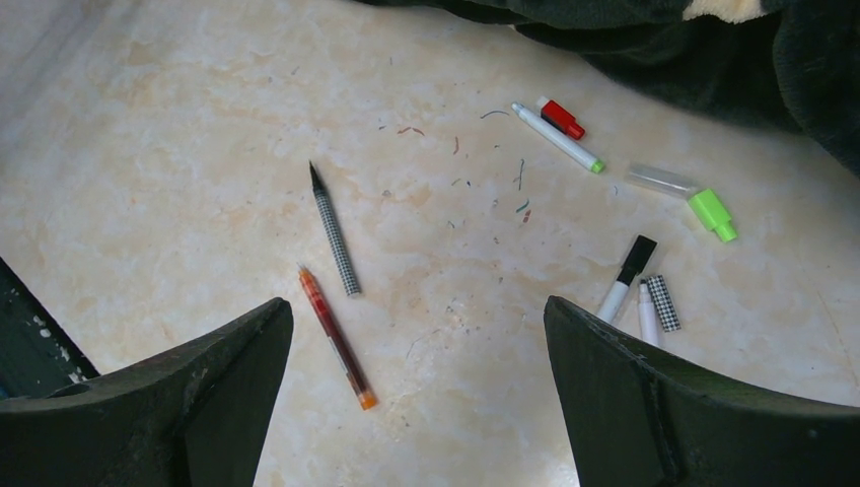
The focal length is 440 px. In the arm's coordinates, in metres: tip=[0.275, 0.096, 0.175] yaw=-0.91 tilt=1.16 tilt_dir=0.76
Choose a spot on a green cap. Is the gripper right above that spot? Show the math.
Green cap: at (706, 205)
Going straight down, the gripper lands at: (474, 340)
Gap right in the picture ≈ 0.153 m
Gap up in the picture ≈ 0.080 m
Picture right, in the arm's axes = (cos(yaw), sin(yaw)) = (cos(-0.91), sin(-0.91)) = (0.614, -0.790)
Picture up, in the arm's axes = (-sin(yaw), cos(yaw)) = (0.790, 0.614)
Move = gap right × picture right + gap up × picture up = 0.153 × (0.614, -0.790) + 0.080 × (0.790, 0.614) = (0.157, -0.072) m
Goal = tip + move = (0.275, 0.096) + (0.157, -0.072) = (0.432, 0.024) m
Distance to move = √(0.157² + (-0.072)²) = 0.173 m
Lined up (within 0.02 m)? 0.173 ≥ 0.02, so no
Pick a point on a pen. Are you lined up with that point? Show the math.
Pen: at (305, 278)
Going straight down, the gripper lands at: (474, 340)
Gap right in the picture ≈ -0.127 m
Gap up in the picture ≈ 0.048 m
Picture right, in the arm's axes = (cos(yaw), sin(yaw)) = (cos(-0.91), sin(-0.91)) = (0.614, -0.790)
Picture up, in the arm's axes = (-sin(yaw), cos(yaw)) = (0.790, 0.614)
Move = gap right × picture right + gap up × picture up = -0.127 × (0.614, -0.790) + 0.048 × (0.790, 0.614) = (-0.040, 0.130) m
Goal = tip + move = (0.275, 0.096) + (-0.040, 0.130) = (0.235, 0.226) m
Distance to move = √((-0.040)² + 0.130²) = 0.136 m
Lined up (within 0.02 m)? 0.136 ≥ 0.02, so no
